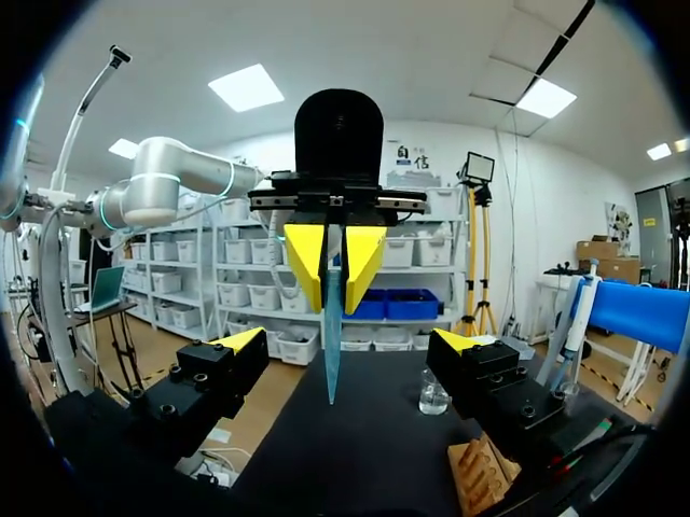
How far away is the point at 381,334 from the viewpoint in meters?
2.008

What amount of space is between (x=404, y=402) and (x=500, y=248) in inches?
93.98

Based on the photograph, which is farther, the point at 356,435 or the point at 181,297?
the point at 181,297

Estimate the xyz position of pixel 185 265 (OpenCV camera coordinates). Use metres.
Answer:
(-1.795, 0.153, 2.025)

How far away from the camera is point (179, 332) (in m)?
2.065

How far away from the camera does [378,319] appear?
1.742 meters

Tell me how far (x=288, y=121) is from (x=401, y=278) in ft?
7.343

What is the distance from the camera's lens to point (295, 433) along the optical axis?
0.299m

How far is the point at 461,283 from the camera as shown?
211.3 centimetres

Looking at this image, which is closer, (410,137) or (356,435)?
(356,435)

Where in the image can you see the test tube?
[331, 361]

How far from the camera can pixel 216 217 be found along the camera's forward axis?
2072mm

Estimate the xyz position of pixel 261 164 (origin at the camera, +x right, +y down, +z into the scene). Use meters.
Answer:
(-1.091, -1.081, 2.524)

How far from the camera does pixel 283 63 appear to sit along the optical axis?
1.368m

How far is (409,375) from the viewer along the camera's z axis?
20.22 inches

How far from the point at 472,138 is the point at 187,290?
4252mm

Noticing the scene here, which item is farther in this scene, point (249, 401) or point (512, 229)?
point (512, 229)

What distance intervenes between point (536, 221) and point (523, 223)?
0.792 feet
